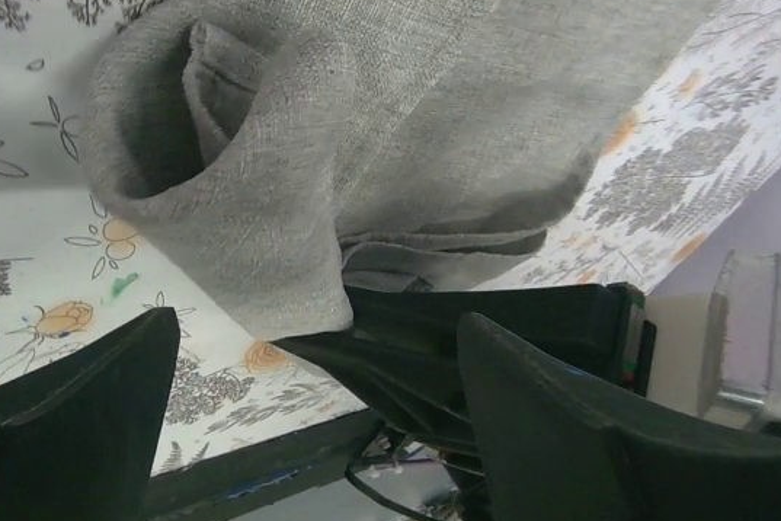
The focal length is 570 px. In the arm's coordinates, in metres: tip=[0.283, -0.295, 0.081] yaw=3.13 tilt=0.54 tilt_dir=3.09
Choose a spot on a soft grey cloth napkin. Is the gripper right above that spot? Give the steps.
Soft grey cloth napkin: pixel (384, 96)
Spot straight below the gripper: (270, 257)
Offset right in the picture ~ 0.055 m
Offset up in the picture ~ 0.018 m
Picture right, in the arm's axes = (cos(yaw), sin(yaw)) = (cos(3.13), sin(3.13)) = (-1.000, 0.012)
Picture up, in the arm's axes = (-sin(yaw), cos(yaw)) = (-0.012, -1.000)
Move = offset right * picture right + offset up * picture up = 0.055 * (-1.000, 0.012) + 0.018 * (-0.012, -1.000) = (-0.055, -0.017) m
New position = tip + move = (0.283, -0.295) + (-0.055, -0.017) = (0.228, -0.312) m
Distance to move = sqrt((-0.055)**2 + (-0.017)**2) = 0.058 m
Lined up (within 0.02 m)? 0.058 >= 0.02, so no
